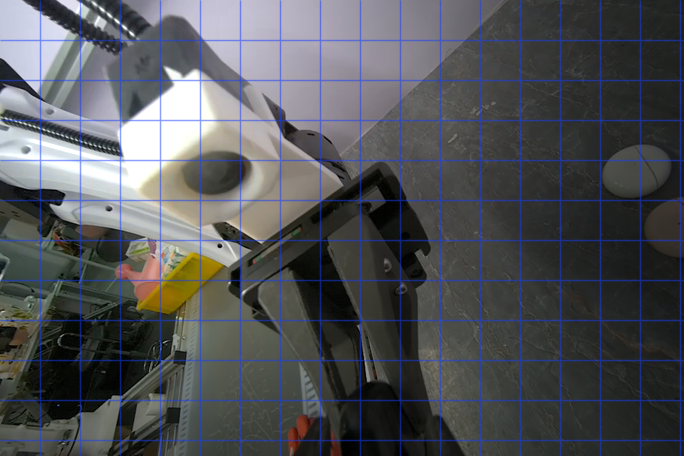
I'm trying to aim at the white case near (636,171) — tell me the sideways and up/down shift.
Right by 24.7 cm and up by 3.0 cm
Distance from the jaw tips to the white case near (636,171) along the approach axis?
Roughly 22.5 cm
